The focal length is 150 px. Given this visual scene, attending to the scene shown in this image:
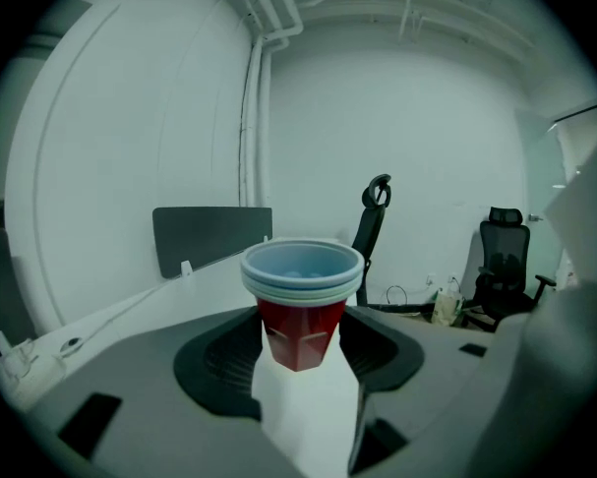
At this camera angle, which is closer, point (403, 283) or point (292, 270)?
point (292, 270)

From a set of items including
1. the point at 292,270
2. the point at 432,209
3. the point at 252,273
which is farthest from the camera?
the point at 432,209

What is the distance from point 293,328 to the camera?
0.225 feet

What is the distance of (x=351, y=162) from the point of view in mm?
1054

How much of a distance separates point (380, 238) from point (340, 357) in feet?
3.69

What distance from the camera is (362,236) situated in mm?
686

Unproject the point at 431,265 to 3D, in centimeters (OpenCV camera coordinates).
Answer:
(117.6, 23.7, 105.2)

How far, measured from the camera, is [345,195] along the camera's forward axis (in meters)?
1.11

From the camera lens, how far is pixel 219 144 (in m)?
0.71

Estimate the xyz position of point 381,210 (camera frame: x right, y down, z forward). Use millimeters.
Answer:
(318, -108, 524)

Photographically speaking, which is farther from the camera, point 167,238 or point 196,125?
point 196,125

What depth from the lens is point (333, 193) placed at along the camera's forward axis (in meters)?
1.13

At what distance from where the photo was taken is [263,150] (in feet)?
3.39

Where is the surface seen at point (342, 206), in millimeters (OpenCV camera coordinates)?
(349, -260, 1131)

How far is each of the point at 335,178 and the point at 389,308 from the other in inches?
50.43

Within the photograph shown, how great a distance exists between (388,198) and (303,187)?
665mm

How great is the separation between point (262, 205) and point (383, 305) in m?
1.39

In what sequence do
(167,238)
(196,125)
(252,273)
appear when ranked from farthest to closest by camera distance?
(196,125) > (167,238) > (252,273)

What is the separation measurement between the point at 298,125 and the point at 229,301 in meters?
1.33

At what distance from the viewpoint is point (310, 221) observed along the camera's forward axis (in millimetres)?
1206

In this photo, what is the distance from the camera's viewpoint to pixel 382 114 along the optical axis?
0.92 meters

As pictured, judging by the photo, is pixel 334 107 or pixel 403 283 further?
pixel 403 283

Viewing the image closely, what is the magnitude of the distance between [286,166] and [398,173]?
90.9 centimetres
